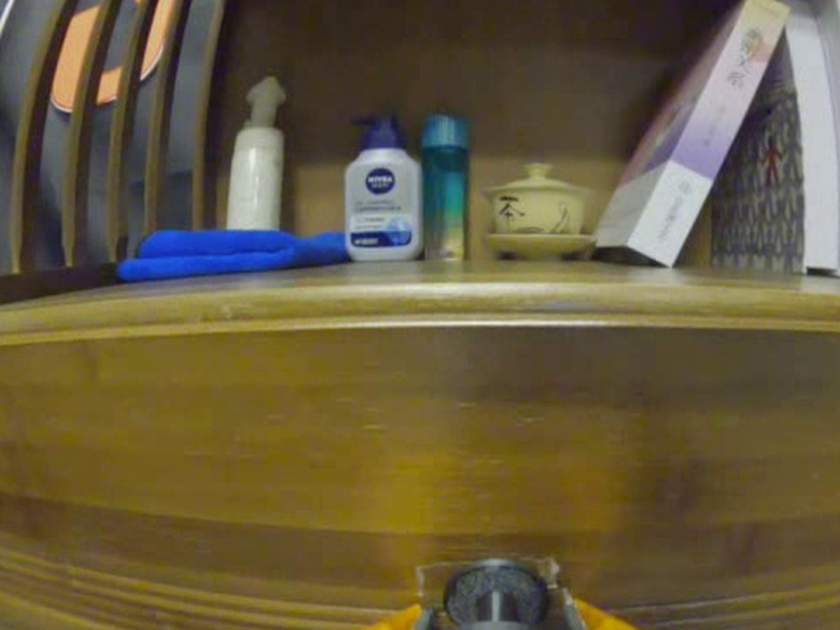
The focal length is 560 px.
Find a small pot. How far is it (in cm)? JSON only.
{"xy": [531, 205], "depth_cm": 37.9}
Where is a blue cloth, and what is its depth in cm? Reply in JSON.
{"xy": [184, 252], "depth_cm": 31.7}
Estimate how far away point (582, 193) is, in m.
0.387
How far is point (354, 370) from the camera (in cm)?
13.2
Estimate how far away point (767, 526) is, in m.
0.146
